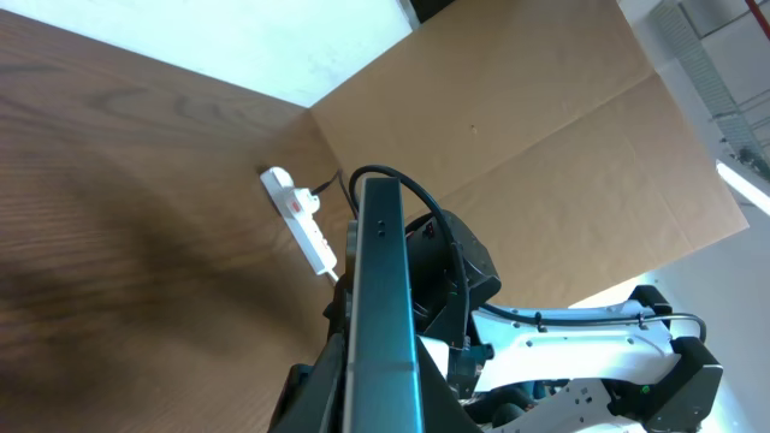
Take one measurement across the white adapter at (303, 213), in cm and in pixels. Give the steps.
Physical span ≈ 20.5 cm
Edge pixels: (276, 167), (334, 265)
Apparent span = sqrt((334 - 276)^2 + (265 - 167)^2) = 114 px
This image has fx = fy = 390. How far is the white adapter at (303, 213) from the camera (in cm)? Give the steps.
Distance = focal length * physical span / apparent span = 390 * 20.5 / 114 = 70.1 cm
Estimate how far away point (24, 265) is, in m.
0.306
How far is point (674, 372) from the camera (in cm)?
34.2
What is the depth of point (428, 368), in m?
0.075
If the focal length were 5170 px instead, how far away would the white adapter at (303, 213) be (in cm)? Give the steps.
Distance = focal length * physical span / apparent span = 5170 * 20.5 / 114 = 929.7 cm
